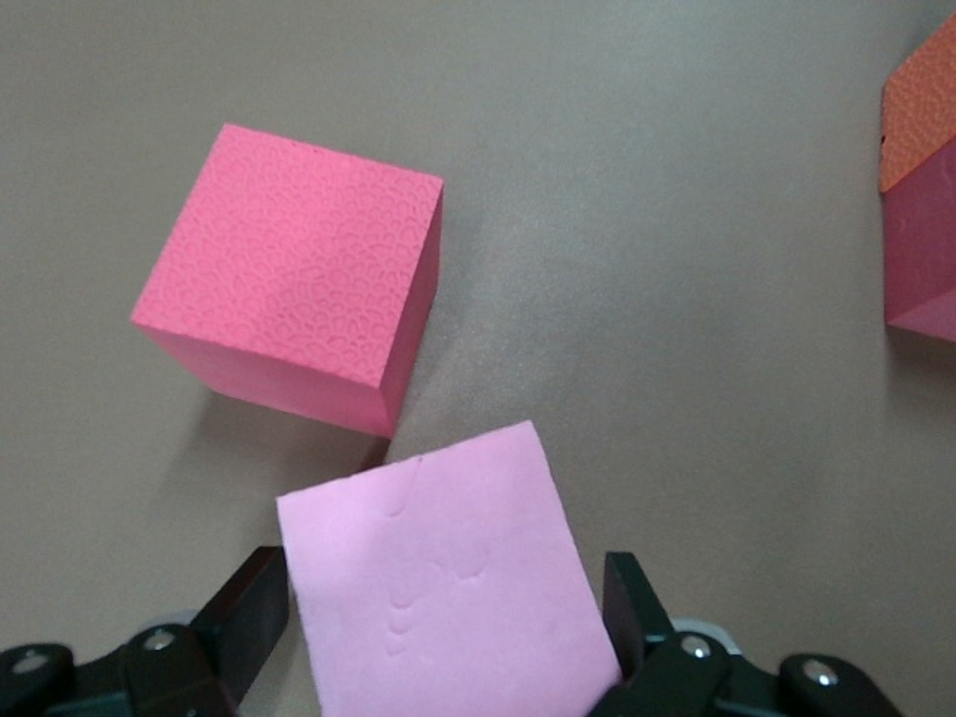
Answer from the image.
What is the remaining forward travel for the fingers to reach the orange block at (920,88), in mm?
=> 81mm.
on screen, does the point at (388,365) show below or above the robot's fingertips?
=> Above.
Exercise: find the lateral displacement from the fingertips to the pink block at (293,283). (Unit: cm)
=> Left by 3.6cm.
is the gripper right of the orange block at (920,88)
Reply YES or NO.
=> NO.
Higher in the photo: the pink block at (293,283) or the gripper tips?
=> The pink block at (293,283).
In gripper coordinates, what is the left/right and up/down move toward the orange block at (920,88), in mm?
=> Right by 186mm, up by 166mm.
